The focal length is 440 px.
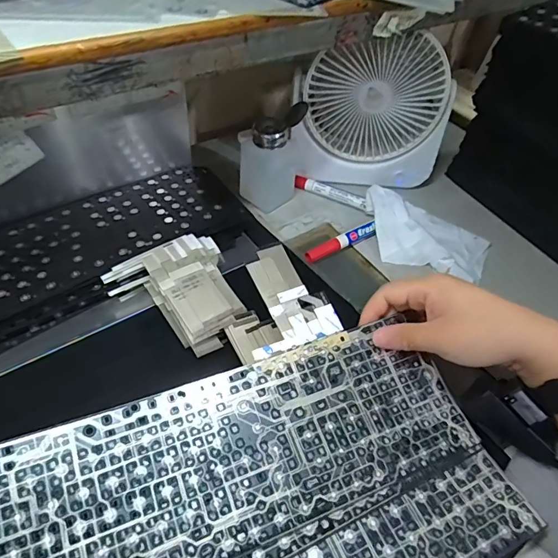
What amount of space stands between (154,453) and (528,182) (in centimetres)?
49.4

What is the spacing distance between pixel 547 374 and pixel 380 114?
344 millimetres

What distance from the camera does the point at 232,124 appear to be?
72.8 cm

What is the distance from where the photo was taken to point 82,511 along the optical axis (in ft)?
0.95

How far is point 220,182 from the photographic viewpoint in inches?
21.73

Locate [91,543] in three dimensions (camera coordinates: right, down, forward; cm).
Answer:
(-12.0, 16.9, 28.2)

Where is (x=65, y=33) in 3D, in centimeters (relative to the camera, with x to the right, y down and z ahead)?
(-12.8, -14.7, 26.5)

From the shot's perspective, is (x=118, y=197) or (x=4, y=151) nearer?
(x=4, y=151)

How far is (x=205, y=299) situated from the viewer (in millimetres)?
417

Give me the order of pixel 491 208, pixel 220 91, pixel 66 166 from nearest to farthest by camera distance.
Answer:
pixel 66 166, pixel 491 208, pixel 220 91

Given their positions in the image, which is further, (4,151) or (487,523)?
(4,151)

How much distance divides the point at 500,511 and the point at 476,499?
0.02 m

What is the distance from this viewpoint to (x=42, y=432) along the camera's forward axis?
1.003 ft

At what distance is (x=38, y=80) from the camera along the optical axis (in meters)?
0.26

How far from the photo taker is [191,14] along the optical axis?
0.30 m

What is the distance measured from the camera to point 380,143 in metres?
0.56

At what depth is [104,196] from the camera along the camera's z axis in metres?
0.52

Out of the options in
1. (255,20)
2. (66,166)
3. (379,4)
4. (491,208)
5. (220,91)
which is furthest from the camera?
(220,91)

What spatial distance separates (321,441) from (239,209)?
289 millimetres

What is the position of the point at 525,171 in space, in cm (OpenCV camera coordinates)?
(28.6, -12.5, 51.4)

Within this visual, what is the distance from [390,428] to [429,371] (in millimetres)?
63

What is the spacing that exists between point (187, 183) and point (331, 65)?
0.22 metres

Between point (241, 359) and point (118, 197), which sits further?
point (118, 197)
